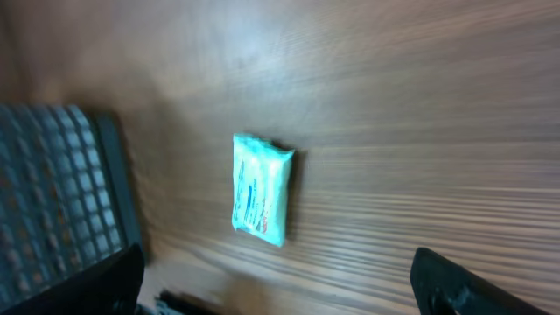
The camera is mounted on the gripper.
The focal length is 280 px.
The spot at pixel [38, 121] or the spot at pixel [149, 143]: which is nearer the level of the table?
The spot at pixel [149, 143]
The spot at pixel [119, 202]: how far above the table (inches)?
1.1in
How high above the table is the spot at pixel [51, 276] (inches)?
5.9in
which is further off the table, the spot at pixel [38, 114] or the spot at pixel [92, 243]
The spot at pixel [38, 114]
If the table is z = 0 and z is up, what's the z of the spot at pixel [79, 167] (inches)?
3.0in
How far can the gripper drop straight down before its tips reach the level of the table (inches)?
7.9in
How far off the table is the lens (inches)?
10.6in
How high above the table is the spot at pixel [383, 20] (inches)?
0.0in
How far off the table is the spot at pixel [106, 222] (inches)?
2.3in
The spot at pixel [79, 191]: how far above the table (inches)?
3.3in
